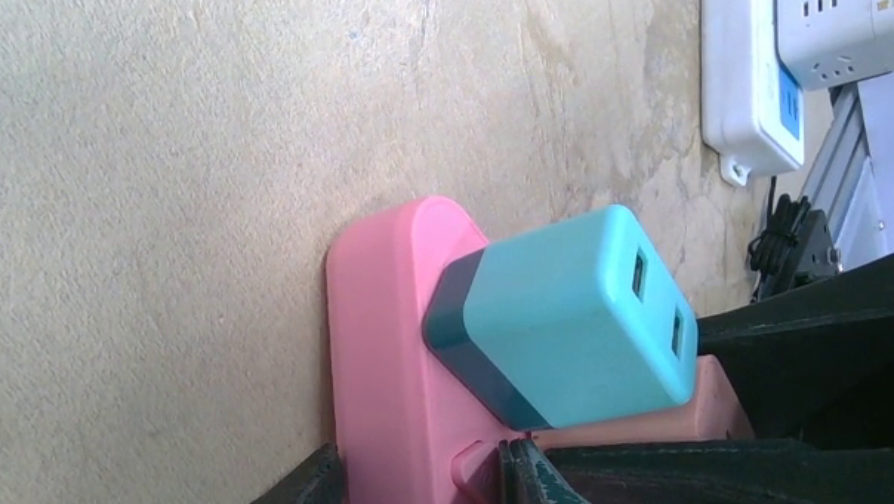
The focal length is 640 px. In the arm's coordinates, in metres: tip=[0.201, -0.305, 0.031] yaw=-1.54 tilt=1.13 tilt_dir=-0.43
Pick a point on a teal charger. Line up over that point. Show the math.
Teal charger: pixel (567, 317)
Where the gripper would land: (428, 449)
Offset right in the image: about -0.005 m, after correcting for the viewing angle (in raw pixels, the point is right of the landing spot)
Offset up in the image: about 0.026 m
Image right, in the arm's axes = (cos(yaw), sin(yaw)) = (cos(-1.54), sin(-1.54)) = (0.031, -1.000)
Image up, in the arm's axes = (-sin(yaw), cos(yaw)) = (1.000, 0.031)
Move = offset right * image right + offset up * image up = -0.005 * (0.031, -1.000) + 0.026 * (1.000, 0.031) = (0.026, 0.006) m
Target = tip + move = (0.201, -0.305) + (0.026, 0.006) = (0.227, -0.299) m
Length of the move = sqrt(0.026^2 + 0.006^2) = 0.027 m
Lined up to begin with (within 0.02 m)? 0.027 >= 0.02, so no
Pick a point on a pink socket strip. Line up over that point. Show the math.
Pink socket strip: pixel (397, 368)
Where the gripper would land: (428, 449)
Offset right in the image: about -0.012 m
Offset up in the image: about 0.018 m
Image right, in the arm's axes = (cos(yaw), sin(yaw)) = (cos(-1.54), sin(-1.54)) = (0.031, -1.000)
Image up, in the arm's axes = (-sin(yaw), cos(yaw)) = (1.000, 0.031)
Move = offset right * image right + offset up * image up = -0.012 * (0.031, -1.000) + 0.018 * (1.000, 0.031) = (0.018, 0.013) m
Target = tip + move = (0.201, -0.305) + (0.018, 0.013) = (0.219, -0.292) m
Length of the move = sqrt(0.018^2 + 0.013^2) = 0.022 m
Lined up to begin with (within 0.02 m)? 0.022 >= 0.02, so no
